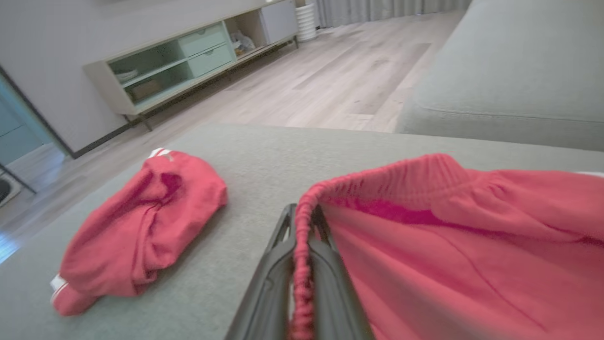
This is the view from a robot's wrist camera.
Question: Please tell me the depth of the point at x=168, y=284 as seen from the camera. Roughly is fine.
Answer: The distance between the lens and the point at x=168, y=284 is 20 cm.

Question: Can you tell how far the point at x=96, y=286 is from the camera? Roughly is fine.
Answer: Measured from the camera, the point at x=96, y=286 is 19 cm away.

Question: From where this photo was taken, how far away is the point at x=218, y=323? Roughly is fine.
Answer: Judging by eye, the point at x=218, y=323 is 16 cm from the camera.

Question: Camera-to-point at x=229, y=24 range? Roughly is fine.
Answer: The point at x=229, y=24 appears at a camera distance of 245 cm.

